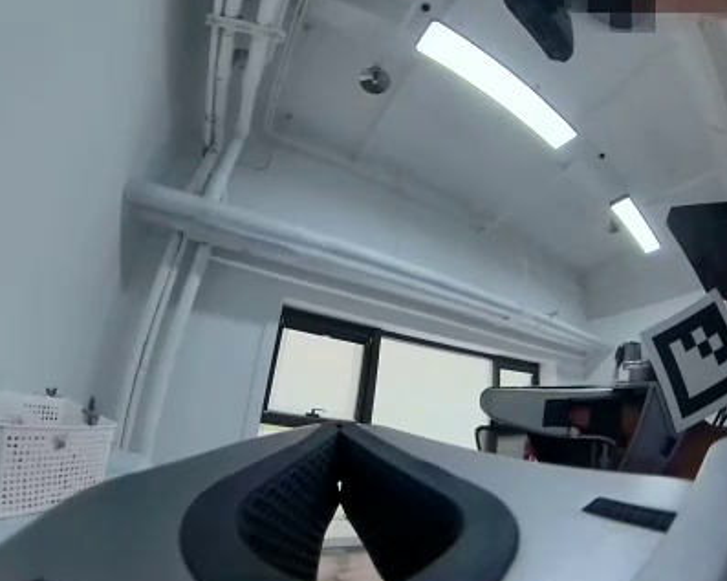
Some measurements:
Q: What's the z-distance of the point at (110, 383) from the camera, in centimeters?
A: 131.6 cm
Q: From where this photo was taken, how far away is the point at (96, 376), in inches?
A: 50.3 in
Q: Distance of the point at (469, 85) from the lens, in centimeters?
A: 176.0 cm
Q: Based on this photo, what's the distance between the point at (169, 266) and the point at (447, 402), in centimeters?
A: 276.7 cm
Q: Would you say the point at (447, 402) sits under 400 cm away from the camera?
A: Yes
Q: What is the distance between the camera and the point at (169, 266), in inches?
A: 59.2 in
